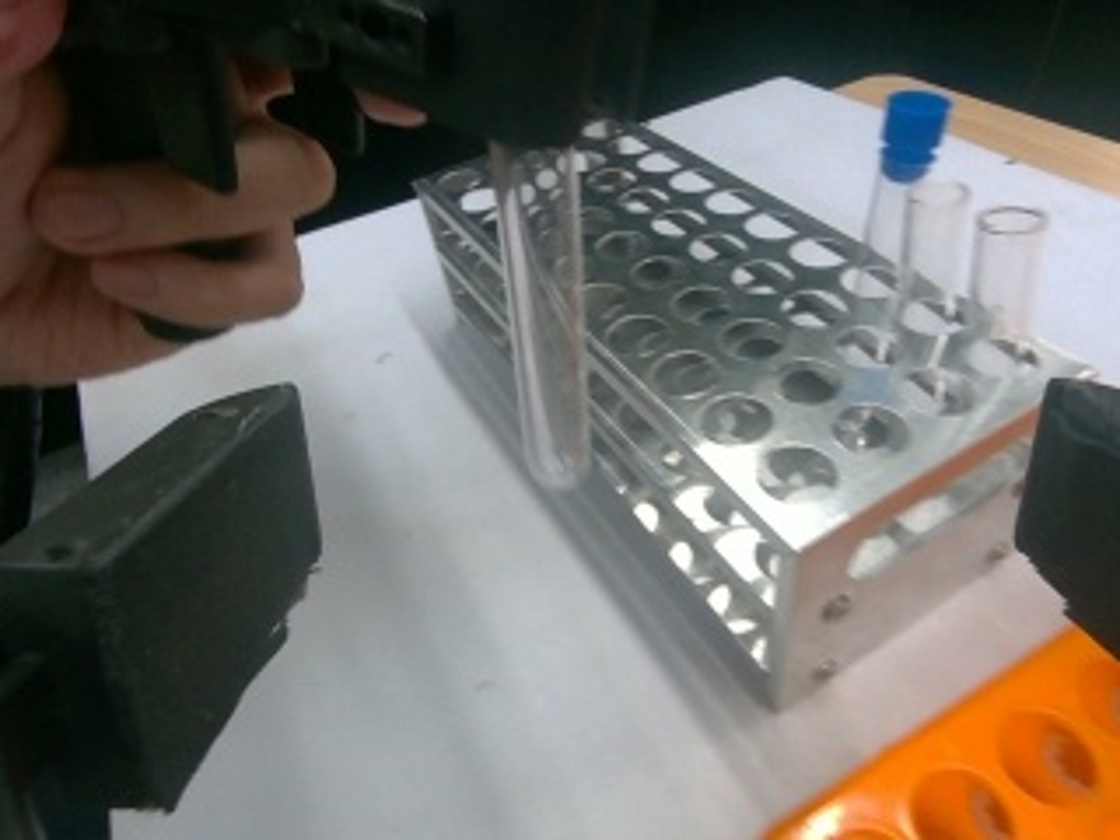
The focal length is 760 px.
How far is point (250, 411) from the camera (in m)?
0.081
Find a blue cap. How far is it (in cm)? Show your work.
Position in the image: (915, 131)
Endpoints: (906, 178), (920, 92)
Size in pixels = sqrt((920 - 906)**2 + (178 - 92)**2) = 87 px
Physical size ~ 2.2 cm
Depth = focal length * physical size / size in pixels = 760 * 2.2 / 87 = 19.2 cm
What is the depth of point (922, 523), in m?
0.199
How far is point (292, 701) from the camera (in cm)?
22.9
